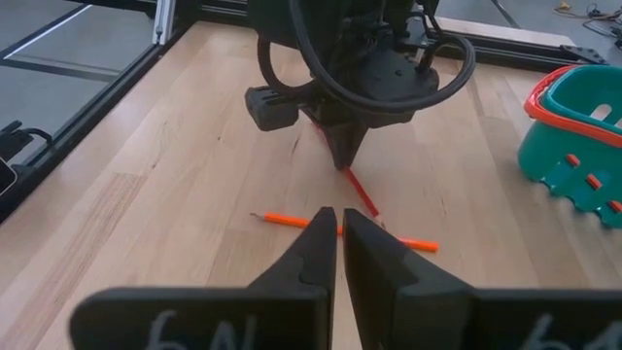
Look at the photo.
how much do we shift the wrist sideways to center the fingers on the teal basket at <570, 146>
245 millimetres right
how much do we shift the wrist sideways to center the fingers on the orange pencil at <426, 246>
94 millimetres right
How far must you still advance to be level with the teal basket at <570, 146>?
204 millimetres
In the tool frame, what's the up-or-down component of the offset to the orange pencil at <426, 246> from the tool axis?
107 millimetres down
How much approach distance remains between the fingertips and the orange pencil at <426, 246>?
151 millimetres
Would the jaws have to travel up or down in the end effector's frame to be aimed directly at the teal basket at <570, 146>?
down
